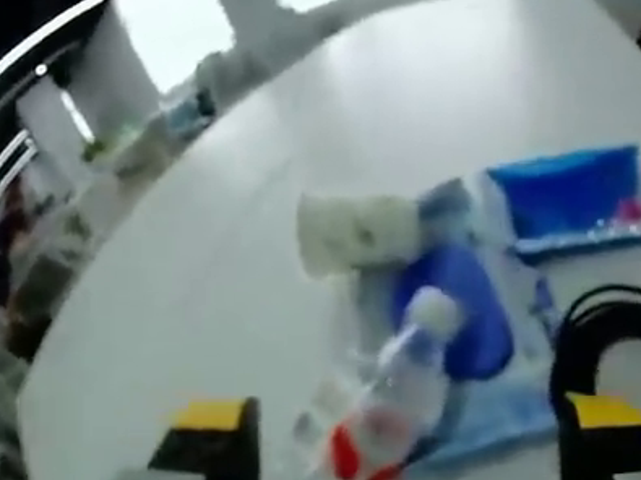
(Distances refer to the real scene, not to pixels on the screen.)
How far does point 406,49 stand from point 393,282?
0.760m

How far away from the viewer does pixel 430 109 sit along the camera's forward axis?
45.8cm

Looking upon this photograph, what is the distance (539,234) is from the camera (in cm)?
21.1

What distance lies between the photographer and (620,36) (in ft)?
1.381

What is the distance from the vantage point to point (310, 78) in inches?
36.35

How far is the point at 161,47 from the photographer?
337.4 centimetres

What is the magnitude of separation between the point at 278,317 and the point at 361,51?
93.5 cm

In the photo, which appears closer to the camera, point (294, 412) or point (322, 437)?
point (322, 437)

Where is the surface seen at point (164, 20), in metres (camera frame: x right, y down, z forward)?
(-1.940, -2.441, 3.057)

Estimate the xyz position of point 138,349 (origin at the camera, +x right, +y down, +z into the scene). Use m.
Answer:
(-0.244, 0.133, 0.388)

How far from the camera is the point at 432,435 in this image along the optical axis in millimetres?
163

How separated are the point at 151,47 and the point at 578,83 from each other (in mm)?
4534

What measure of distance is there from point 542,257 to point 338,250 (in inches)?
5.82

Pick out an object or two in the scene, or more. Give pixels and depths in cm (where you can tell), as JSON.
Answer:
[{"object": "clear plastic bottle", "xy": [365, 437]}, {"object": "tipped paper cup", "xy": [354, 231], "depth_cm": 23.4}, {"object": "white table", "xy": [195, 282], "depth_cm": 41.8}, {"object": "light blue cloth", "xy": [500, 420], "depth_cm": 14.8}, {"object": "blue packet", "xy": [576, 198], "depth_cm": 20.7}, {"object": "blue lid", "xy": [458, 312], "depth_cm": 18.7}]

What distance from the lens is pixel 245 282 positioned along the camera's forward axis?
0.364 m

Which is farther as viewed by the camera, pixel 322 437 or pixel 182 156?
pixel 182 156

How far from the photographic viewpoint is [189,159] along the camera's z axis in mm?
901

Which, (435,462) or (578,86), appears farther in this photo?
(578,86)
